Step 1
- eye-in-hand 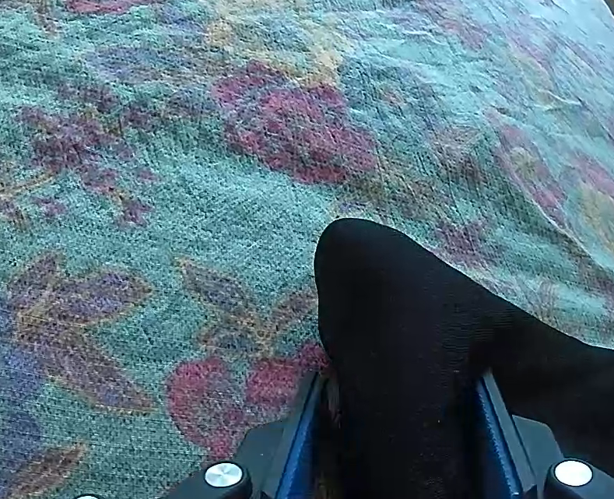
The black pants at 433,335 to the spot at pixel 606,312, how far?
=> about 0.178m
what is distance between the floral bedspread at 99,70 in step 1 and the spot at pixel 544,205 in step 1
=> about 0.231m
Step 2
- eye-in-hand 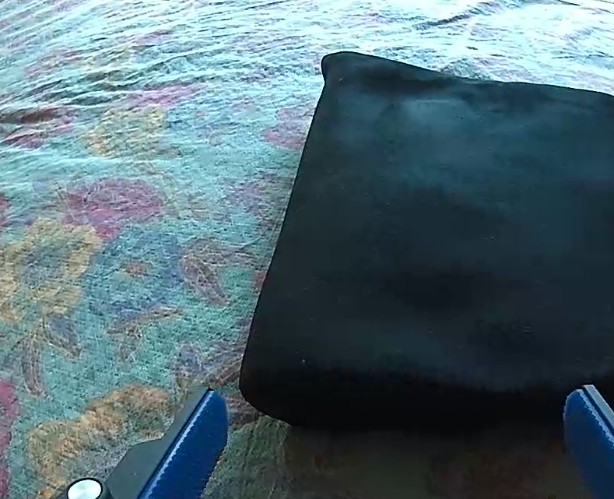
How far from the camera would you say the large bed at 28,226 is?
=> about 0.258m
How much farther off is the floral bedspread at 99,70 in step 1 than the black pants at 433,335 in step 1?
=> about 0.039m
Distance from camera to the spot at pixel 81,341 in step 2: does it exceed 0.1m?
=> yes
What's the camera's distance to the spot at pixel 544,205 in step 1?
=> about 0.245m
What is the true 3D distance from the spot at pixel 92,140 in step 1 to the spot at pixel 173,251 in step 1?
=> about 0.045m
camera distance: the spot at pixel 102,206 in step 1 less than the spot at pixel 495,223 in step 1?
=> yes
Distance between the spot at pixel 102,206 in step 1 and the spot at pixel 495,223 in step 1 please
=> about 0.170m
